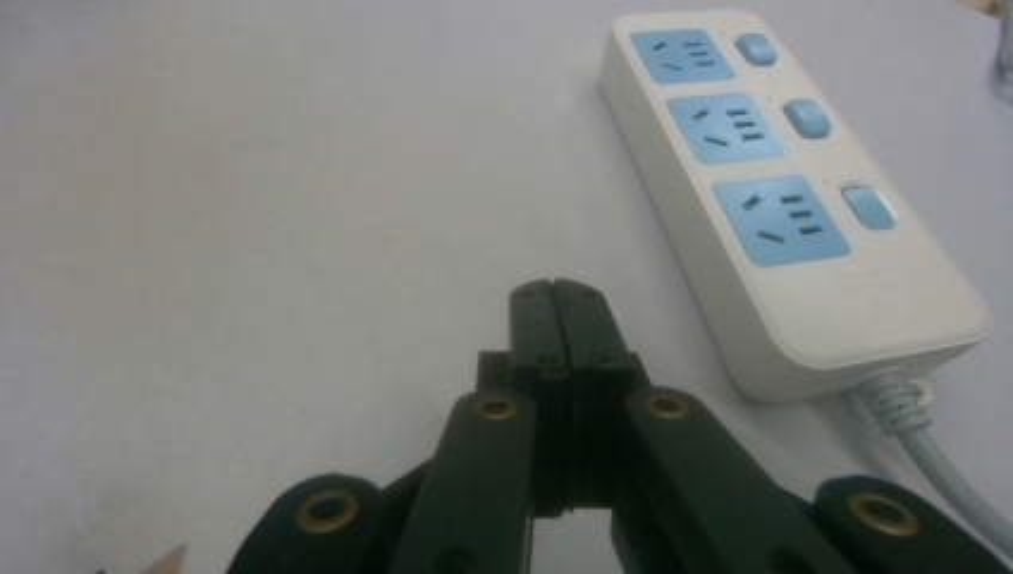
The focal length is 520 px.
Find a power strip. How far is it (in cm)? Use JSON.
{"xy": [777, 180], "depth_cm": 17.1}
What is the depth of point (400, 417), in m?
0.154
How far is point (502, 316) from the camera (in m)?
0.173
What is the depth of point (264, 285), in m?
0.174
